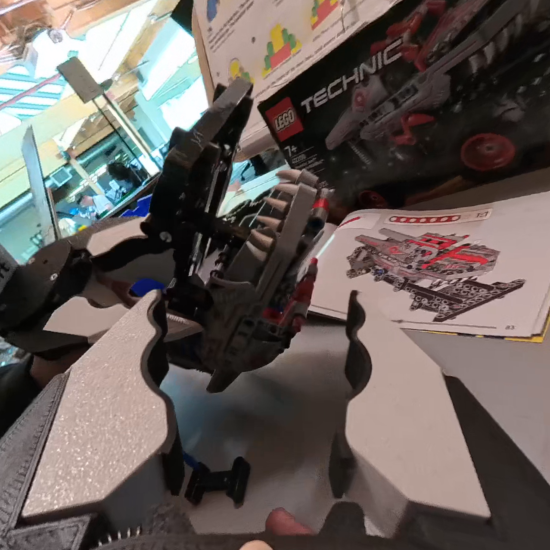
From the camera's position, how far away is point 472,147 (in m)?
0.28

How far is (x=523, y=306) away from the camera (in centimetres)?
18.5

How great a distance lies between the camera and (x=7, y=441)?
64 mm

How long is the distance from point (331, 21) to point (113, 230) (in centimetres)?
33.7

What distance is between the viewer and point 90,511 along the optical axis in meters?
0.05

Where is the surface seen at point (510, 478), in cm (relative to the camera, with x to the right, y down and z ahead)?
(4.4, 3.9, 6.3)

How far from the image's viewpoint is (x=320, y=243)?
0.37 m

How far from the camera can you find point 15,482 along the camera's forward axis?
56 mm

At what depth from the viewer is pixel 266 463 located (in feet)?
0.61

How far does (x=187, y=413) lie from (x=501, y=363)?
8.45 inches

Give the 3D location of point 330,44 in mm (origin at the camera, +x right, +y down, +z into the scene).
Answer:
(56, -243, 419)

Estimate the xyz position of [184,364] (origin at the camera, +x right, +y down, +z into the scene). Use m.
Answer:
(-0.056, 0.056, 0.202)

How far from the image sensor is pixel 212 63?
0.56 metres

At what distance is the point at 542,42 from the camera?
0.767 ft

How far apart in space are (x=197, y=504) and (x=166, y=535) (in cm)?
17.2
